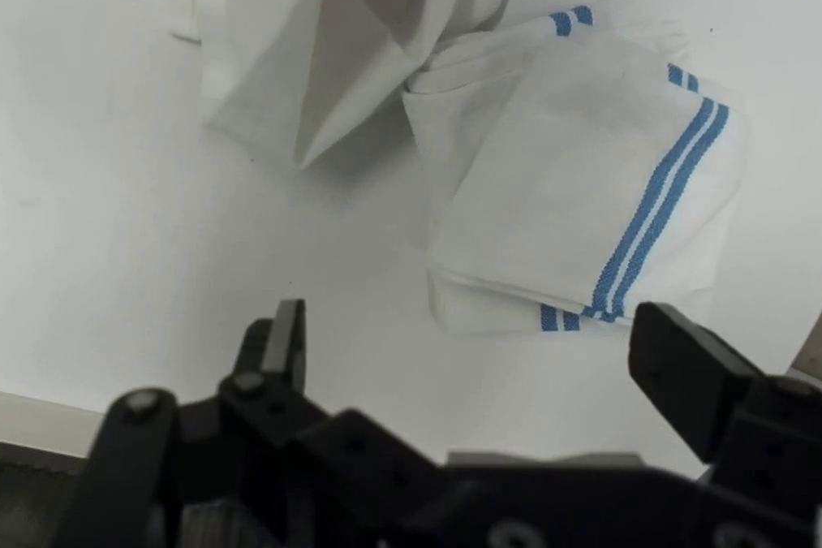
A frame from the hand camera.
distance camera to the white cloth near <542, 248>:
36.3 centimetres
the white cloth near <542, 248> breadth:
18.6 centimetres
